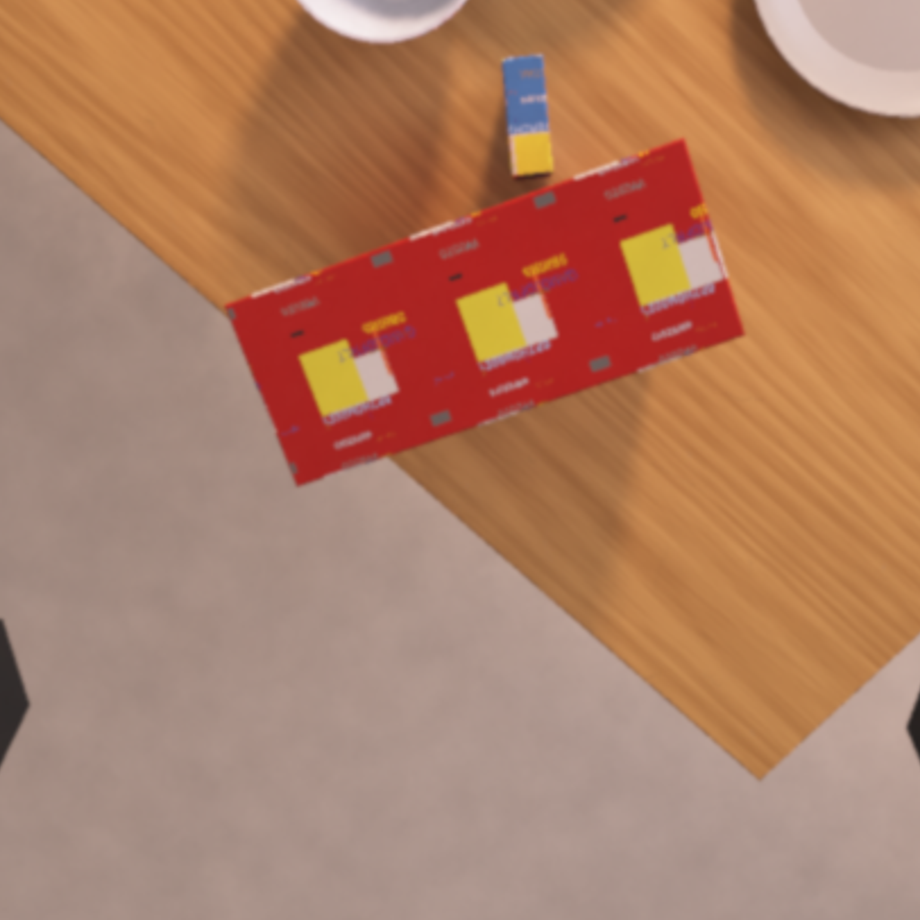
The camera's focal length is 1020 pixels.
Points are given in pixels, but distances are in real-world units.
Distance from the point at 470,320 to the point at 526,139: 6.1 in
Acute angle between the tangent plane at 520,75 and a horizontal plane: 0 deg
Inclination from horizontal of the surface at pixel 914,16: 0 deg
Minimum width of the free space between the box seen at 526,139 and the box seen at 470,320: 0.3 in
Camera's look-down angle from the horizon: 75 deg
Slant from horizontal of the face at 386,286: 0 deg
